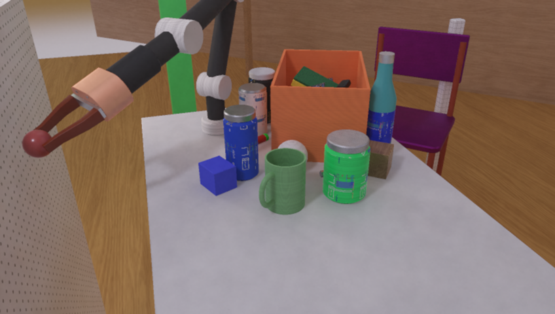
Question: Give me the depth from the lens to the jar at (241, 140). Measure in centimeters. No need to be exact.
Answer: 84 cm

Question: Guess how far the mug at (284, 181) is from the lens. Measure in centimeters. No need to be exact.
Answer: 76 cm

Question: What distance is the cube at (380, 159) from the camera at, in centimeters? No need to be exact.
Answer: 88 cm

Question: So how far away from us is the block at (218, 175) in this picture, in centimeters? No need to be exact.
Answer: 83 cm

